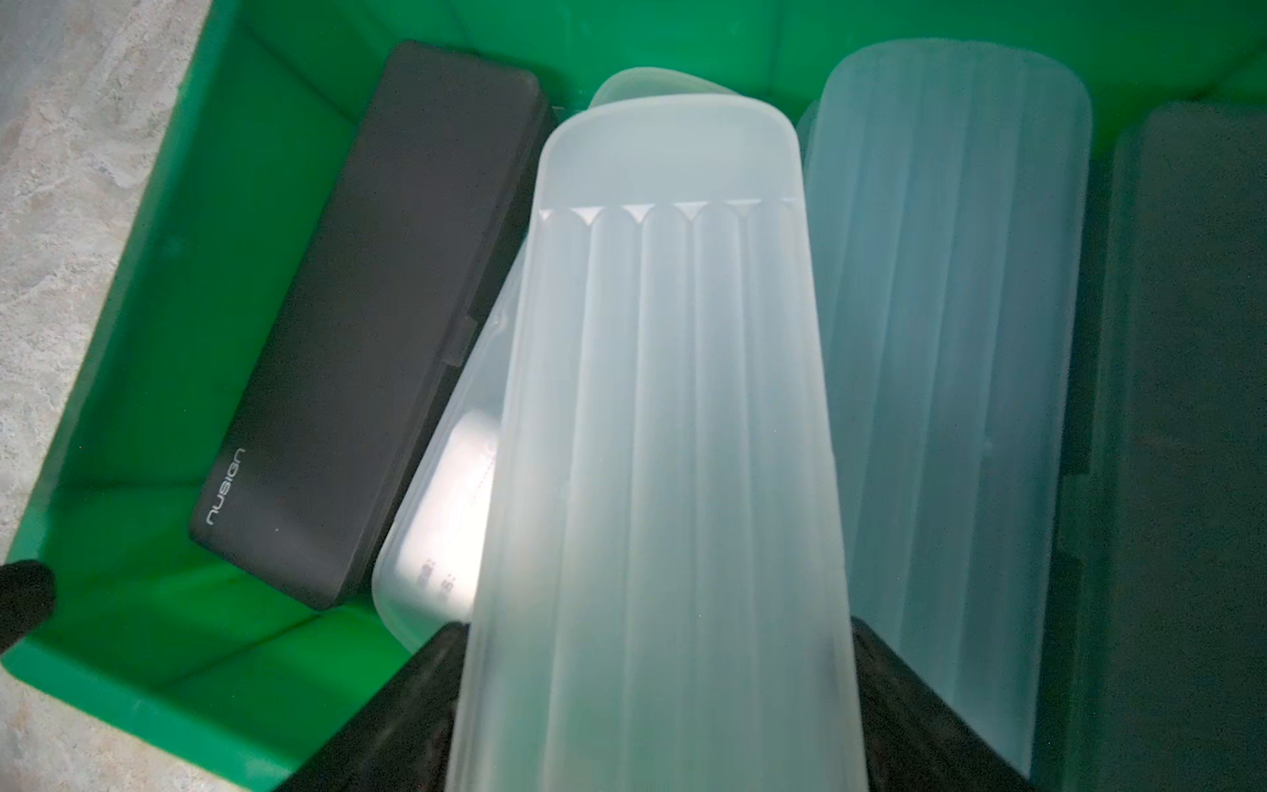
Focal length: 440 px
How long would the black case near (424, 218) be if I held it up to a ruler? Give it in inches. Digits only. 7.9
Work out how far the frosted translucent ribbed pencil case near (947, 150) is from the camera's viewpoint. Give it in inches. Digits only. 5.2
